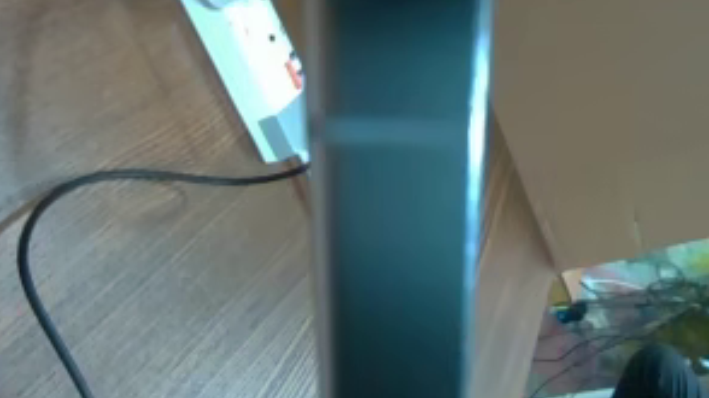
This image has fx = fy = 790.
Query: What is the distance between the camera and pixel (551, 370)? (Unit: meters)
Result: ~2.49 metres
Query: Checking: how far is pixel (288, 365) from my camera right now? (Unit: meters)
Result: ~0.48 metres
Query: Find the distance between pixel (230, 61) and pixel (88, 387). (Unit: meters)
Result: ~0.21 metres
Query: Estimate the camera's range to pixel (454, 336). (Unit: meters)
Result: ~0.05 metres
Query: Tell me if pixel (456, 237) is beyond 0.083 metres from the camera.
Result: no
